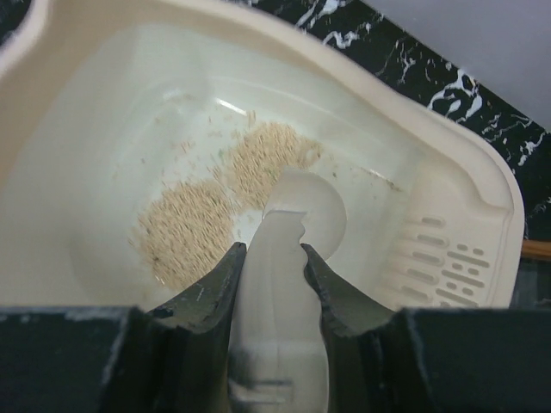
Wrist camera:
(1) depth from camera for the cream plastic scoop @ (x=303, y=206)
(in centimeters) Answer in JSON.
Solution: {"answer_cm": 17.2}
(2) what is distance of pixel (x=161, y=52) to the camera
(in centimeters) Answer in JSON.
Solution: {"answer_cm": 29.1}
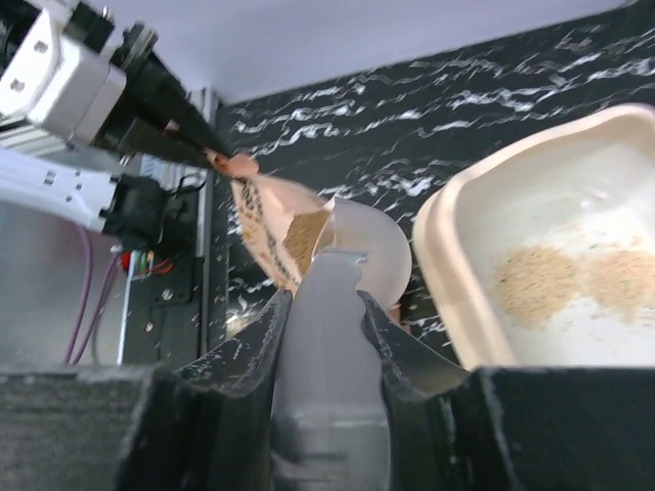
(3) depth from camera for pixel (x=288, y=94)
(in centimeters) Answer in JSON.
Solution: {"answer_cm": 69.2}
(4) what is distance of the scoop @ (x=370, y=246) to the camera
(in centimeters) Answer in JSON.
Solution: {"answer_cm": 17.6}
